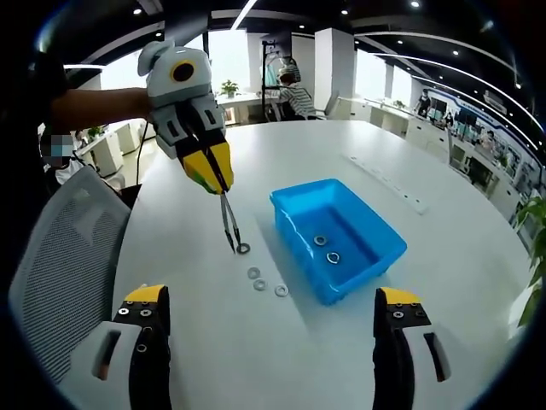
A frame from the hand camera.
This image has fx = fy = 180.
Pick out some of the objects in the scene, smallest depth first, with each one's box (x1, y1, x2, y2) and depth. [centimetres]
1. metal washer: [275, 284, 288, 297]; 19.6 cm
2. metal washer: [253, 278, 267, 291]; 20.2 cm
3. metal washer: [247, 266, 261, 280]; 21.5 cm
4. metal washer: [326, 252, 340, 265]; 22.6 cm
5. metal washer: [236, 243, 251, 255]; 24.5 cm
6. blue plastic bin: [270, 179, 407, 305]; 24.9 cm
7. metal washer: [313, 235, 328, 246]; 25.2 cm
8. white power strip: [346, 155, 428, 214]; 31.8 cm
9. gray mesh chair: [317, 91, 340, 119]; 183.8 cm
10. green potted plant: [221, 79, 239, 98]; 250.9 cm

